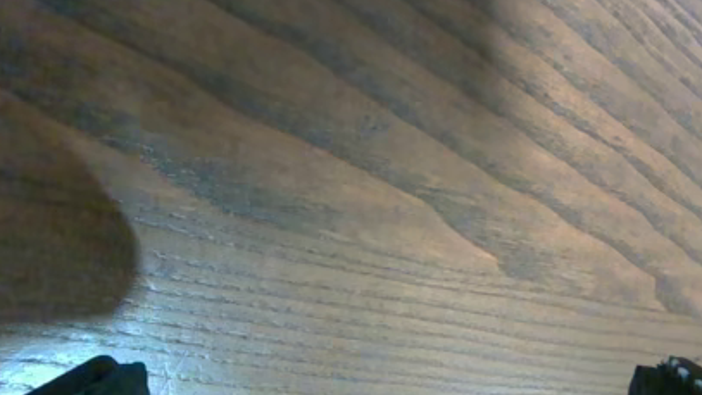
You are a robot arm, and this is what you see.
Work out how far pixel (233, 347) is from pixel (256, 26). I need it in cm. About 6.9 cm.
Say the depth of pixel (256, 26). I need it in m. About 0.114 m.
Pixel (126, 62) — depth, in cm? About 10.5 cm.
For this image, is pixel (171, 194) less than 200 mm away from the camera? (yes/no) Yes.
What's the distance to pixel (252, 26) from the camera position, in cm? About 11.3 cm.
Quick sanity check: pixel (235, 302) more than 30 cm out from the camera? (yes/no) No.
